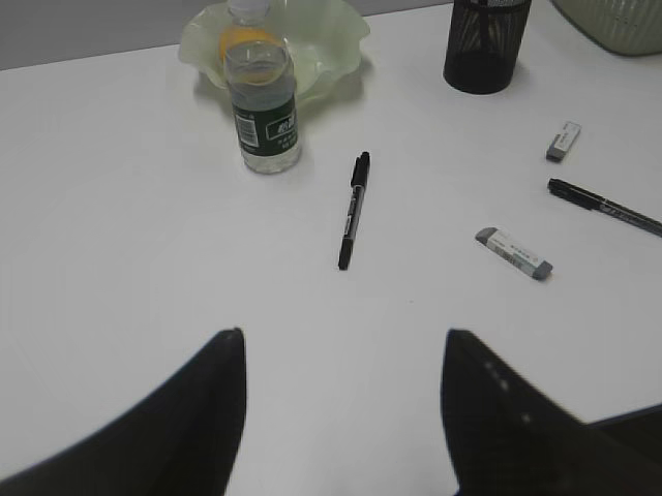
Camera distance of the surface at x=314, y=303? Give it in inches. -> Looks like 15.9in.
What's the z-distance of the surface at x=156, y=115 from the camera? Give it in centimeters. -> Its depth is about 57.1cm.
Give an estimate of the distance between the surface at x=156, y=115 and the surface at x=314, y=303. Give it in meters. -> roughly 0.310m
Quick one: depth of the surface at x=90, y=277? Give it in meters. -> Estimated at 0.430m.
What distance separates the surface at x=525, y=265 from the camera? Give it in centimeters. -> It's about 41.3cm away.
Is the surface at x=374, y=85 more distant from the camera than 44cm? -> Yes.
